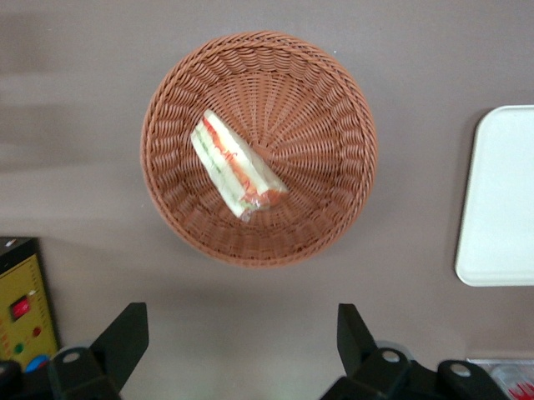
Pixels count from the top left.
### teleop here, will the sandwich fit between the pads at 10 cm open? True or false?
True.

### how wide the reddish-brown woven basket is?
~29.0 cm.

### Say the depth of the cream tray.
~46.4 cm.

